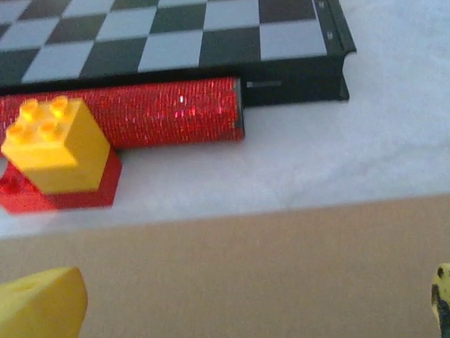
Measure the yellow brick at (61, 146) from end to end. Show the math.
Real size ≈ 5.3 cm
Edges: (21, 108), (99, 182)
Size in pixels = √((99 - 21)² + (182 - 108)²) = 108 px
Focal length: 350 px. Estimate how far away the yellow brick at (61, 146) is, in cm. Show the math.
Depth = focal length × real size / size in pixels = 350 × 5.3 / 108 = 17.2 cm
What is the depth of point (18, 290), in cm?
7.7
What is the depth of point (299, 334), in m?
0.154
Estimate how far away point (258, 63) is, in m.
0.219
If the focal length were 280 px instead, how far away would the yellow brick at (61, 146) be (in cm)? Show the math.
Depth = focal length × real size / size in pixels = 280 × 5.3 / 108 = 13.7 cm
